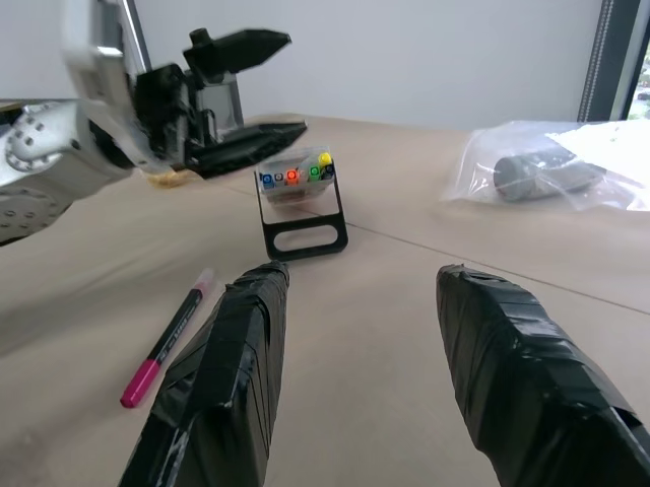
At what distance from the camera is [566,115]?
27.27 inches

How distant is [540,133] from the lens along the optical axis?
48.0 centimetres

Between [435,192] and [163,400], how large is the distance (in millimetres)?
452

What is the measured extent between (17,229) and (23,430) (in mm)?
139

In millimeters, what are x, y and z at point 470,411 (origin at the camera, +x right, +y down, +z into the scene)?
(29, 33, 78)

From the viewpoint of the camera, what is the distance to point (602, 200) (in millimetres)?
377

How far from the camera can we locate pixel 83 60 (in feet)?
0.617

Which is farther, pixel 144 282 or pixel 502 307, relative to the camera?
pixel 144 282

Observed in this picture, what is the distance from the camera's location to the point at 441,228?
398mm

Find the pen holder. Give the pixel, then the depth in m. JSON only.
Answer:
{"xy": [299, 201], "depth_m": 0.375}

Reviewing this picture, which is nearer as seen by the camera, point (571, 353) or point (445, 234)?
point (571, 353)

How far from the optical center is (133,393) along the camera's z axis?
0.806ft

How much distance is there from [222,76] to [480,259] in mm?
257

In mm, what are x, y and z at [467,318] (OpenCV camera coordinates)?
(30, 15, 81)

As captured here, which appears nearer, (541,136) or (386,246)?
(386,246)

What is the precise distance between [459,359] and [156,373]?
9.27 inches

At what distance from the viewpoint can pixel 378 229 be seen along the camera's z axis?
41.1 centimetres

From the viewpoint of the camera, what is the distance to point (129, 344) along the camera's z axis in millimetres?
297
